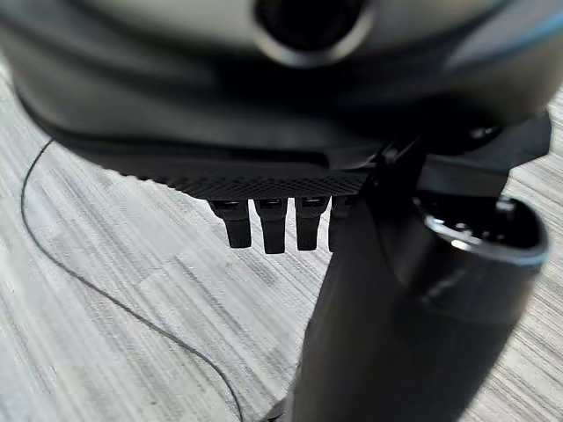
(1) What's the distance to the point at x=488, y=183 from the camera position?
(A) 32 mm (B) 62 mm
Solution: B
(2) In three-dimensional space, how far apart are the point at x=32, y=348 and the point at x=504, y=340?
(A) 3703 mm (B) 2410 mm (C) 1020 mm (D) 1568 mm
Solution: C
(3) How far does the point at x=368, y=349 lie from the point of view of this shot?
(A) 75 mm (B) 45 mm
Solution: A
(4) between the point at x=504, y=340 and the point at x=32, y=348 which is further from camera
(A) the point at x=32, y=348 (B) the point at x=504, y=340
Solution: A
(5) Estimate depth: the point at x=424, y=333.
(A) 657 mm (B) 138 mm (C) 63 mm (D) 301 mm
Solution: C
